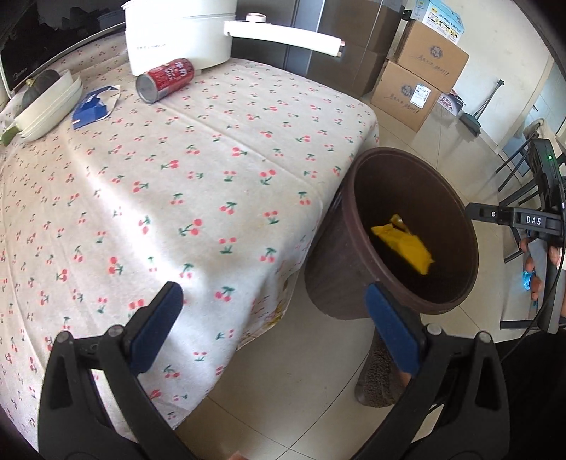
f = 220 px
which is deeper the slipper at x=378, y=375 or the red can at x=166, y=79
The slipper.
Depth estimate for the yellow packet at x=403, y=244, please. Measure in m.
0.291m.
Depth comparison between point x=190, y=155 and the bin at x=339, y=247: which is farther?
The bin at x=339, y=247.
Can you tell how far point x=87, y=220 is from the camera in m?
0.151m.
